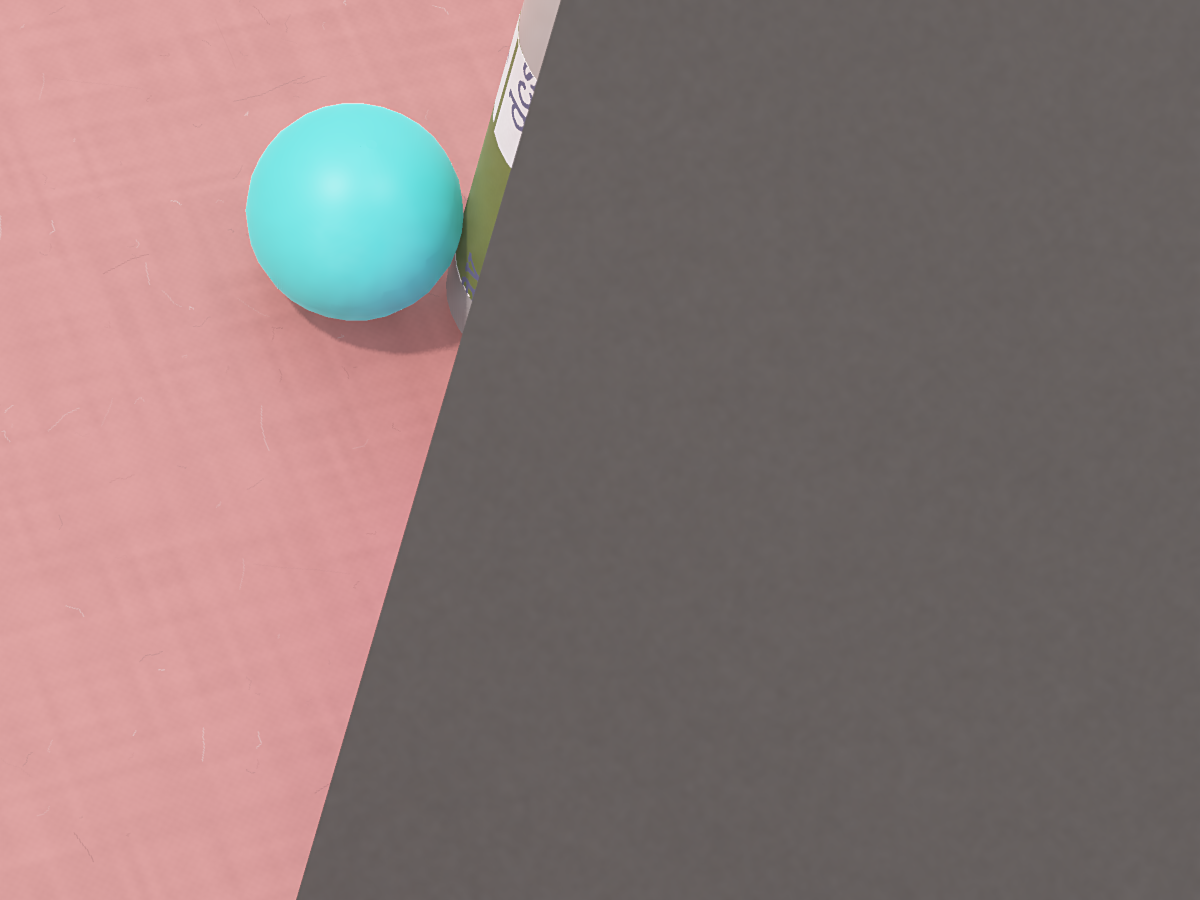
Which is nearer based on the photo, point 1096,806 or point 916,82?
point 916,82

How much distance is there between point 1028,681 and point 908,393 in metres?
0.05

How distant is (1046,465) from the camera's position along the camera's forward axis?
19.38 inches

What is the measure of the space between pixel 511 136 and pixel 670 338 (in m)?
0.42

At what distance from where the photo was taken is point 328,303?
98.2 centimetres

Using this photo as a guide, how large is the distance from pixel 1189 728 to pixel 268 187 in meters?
0.51

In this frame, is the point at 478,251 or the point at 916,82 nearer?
the point at 916,82

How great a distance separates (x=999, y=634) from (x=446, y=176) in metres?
0.48

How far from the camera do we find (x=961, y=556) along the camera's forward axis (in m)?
0.52

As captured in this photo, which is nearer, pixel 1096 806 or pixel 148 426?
pixel 1096 806

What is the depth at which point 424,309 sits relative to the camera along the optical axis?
1.02 meters

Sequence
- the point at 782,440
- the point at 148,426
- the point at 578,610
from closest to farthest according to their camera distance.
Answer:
the point at 782,440, the point at 578,610, the point at 148,426

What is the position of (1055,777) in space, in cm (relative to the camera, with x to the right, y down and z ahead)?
(6.4, 4.6, 53.0)

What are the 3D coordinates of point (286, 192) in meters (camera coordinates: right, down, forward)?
(-0.080, -0.066, 0.972)

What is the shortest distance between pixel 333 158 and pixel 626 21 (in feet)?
1.57

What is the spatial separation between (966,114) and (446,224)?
0.53 m

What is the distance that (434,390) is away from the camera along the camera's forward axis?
3.291ft

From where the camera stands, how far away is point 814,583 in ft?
1.78

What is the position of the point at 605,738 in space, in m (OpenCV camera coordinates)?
(0.001, 0.046, 0.604)

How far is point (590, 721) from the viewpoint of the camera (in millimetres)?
604

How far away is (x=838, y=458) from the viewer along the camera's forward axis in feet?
1.71

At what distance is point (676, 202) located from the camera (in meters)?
0.51

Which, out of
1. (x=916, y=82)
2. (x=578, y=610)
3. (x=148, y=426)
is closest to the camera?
(x=916, y=82)
